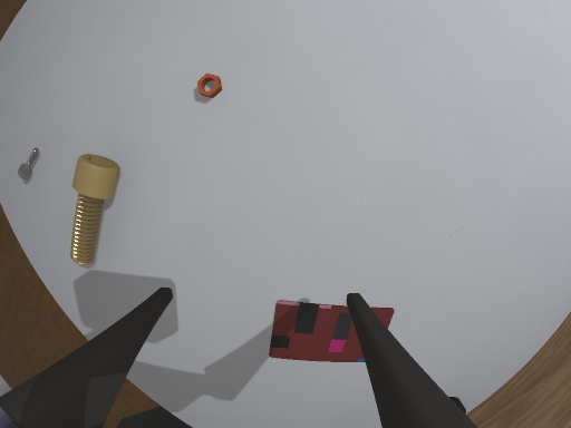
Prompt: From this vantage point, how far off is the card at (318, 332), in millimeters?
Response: The card at (318, 332) sits about 167 mm away.

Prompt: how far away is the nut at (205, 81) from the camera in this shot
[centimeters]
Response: The depth is 13.2 cm.

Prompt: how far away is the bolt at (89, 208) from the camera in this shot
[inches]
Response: It's roughly 5.1 in from the lens.

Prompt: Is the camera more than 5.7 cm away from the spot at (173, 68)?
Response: yes

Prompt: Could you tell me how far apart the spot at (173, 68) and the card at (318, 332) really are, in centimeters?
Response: Looks like 20.4 cm.

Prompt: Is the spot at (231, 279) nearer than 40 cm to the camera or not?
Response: yes

